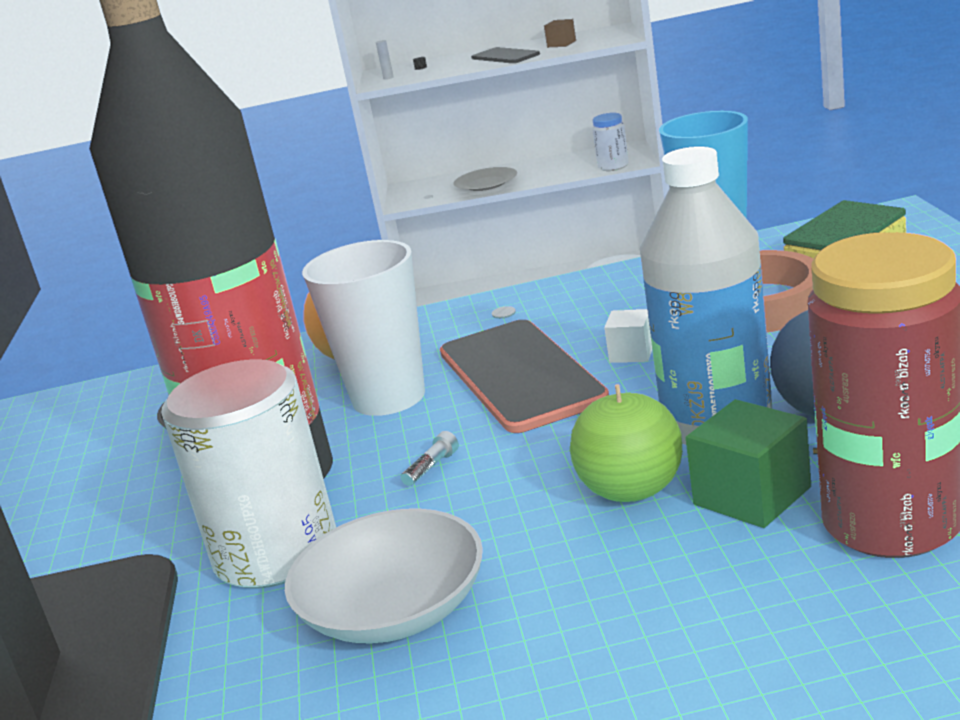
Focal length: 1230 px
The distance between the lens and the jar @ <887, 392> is 56.4 centimeters.
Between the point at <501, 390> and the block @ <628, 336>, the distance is 9.6 centimeters.
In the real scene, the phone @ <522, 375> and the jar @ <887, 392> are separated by 32.3 centimeters, point to point.
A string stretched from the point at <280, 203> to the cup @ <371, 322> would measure 313.7 centimeters.
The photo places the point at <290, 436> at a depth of 65.8 centimeters.
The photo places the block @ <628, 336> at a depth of 84.4 centimeters.
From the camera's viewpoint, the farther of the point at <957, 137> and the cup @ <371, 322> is the point at <957, 137>.
